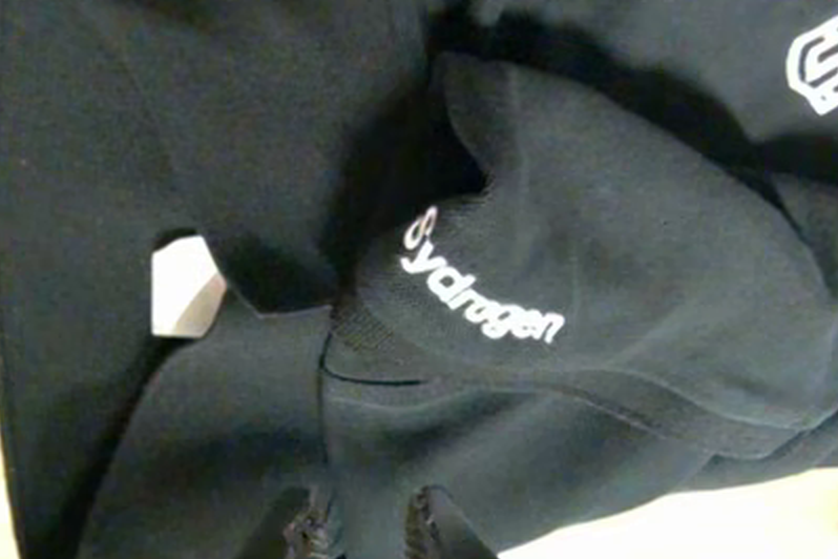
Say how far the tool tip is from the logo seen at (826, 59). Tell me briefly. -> 6.5 inches, roughly.
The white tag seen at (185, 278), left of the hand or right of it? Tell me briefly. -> For the white tag seen at (185, 278), it's left.
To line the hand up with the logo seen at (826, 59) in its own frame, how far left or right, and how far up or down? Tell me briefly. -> The gripper should go 4.6 inches right and 1.9 inches up.
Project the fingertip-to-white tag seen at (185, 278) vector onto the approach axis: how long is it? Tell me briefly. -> 3.3 inches.
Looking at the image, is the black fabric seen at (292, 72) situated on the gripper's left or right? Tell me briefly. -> Left, that's it.
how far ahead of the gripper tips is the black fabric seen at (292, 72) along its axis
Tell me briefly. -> 3.3 inches more.
